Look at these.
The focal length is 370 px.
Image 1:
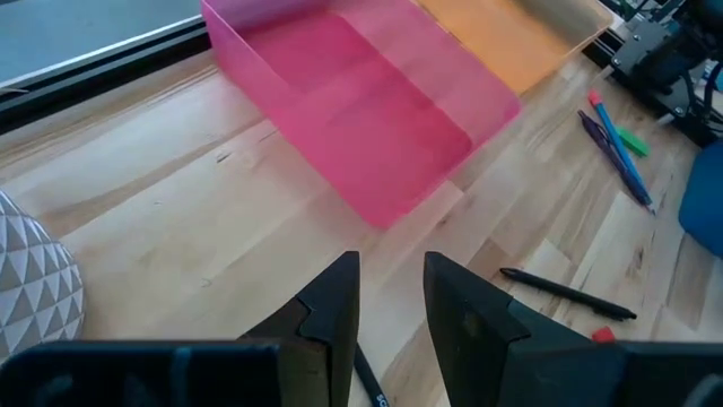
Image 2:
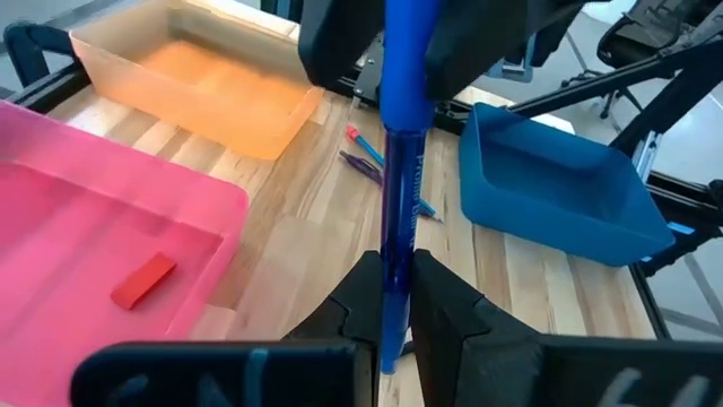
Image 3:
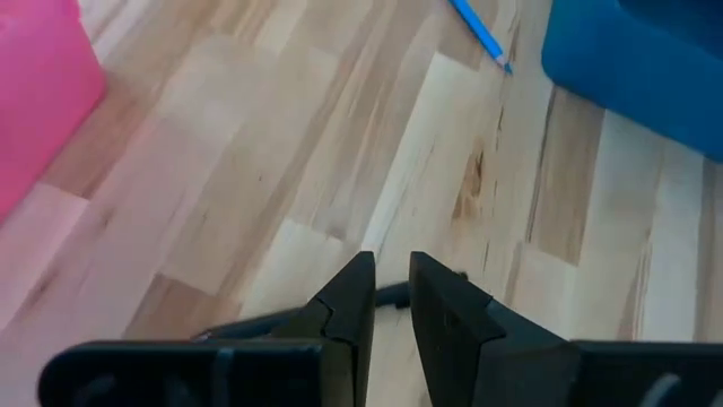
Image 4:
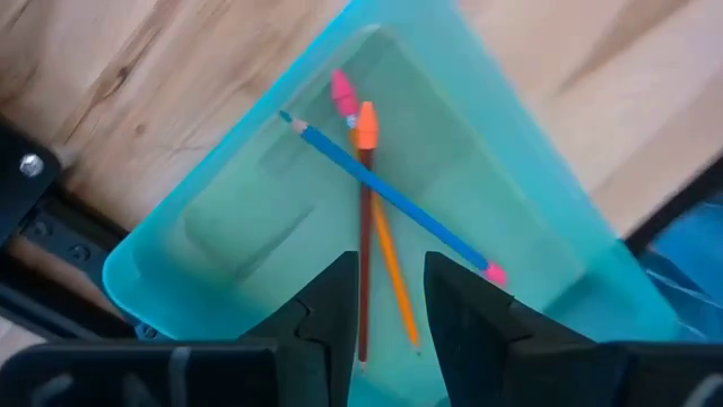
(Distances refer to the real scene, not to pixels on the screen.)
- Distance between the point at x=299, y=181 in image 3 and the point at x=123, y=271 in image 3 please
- Approx. 9.6 centimeters
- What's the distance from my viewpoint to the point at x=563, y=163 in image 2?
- Approx. 57.1 centimeters
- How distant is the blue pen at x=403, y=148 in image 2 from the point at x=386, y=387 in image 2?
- Approx. 27.0 centimeters
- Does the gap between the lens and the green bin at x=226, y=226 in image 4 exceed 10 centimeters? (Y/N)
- Y
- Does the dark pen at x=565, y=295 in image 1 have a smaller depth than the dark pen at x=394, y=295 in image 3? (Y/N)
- N
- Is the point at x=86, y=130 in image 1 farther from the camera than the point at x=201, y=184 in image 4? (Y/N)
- Y
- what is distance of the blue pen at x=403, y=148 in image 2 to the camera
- Approx. 8.3 centimeters
